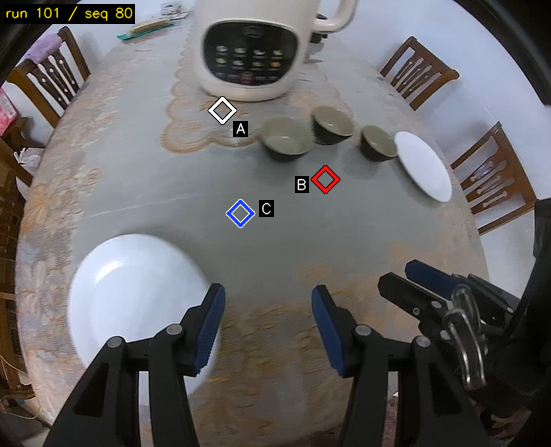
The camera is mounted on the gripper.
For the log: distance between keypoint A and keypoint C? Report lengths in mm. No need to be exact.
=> They're about 162 mm apart.
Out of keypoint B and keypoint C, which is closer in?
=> Going with keypoint C.
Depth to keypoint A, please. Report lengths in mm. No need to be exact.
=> Maybe 250 mm.
